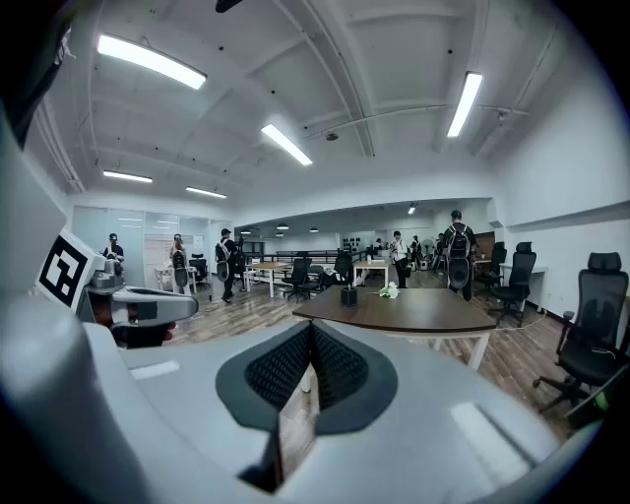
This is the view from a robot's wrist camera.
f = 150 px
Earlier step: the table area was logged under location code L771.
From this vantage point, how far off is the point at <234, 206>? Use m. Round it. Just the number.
5.3

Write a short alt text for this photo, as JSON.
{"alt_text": "Wide-angle gripper view of an office with wooden tables, black chairs and several people standing around"}

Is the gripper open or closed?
Closed, or nearly so; the tips meet

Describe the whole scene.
A fisheye camera looks past a gripper into a large office with white walls, a wood-look floor and bright strip lights. A dark brown table stands ahead with a small black container and something white and green on it. Black office chairs are around the room, and several people stand in the background, some wearing backpack-like gear.

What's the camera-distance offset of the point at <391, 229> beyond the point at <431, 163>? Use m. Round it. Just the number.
2.6

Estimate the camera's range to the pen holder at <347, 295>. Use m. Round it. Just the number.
1.1

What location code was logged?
L771

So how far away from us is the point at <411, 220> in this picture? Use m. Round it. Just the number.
4.8

